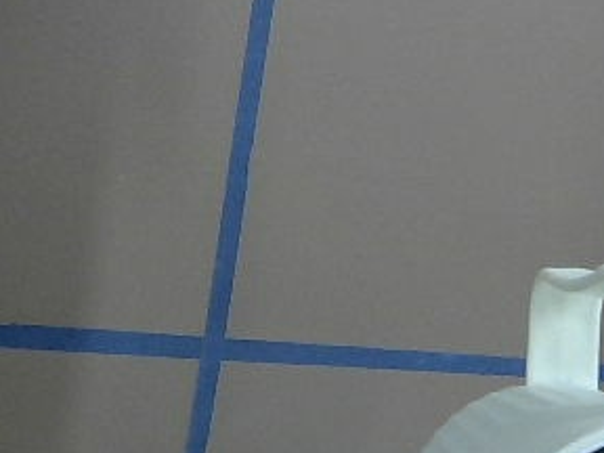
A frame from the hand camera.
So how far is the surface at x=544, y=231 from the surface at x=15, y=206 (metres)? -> 0.263 metres.
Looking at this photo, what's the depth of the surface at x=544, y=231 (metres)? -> 0.503 metres.
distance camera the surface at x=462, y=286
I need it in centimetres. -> 48.5 centimetres.
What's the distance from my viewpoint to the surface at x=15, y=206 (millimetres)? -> 394 millimetres.
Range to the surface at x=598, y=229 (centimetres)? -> 51.8 centimetres.
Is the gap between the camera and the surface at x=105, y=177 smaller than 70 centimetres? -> Yes.
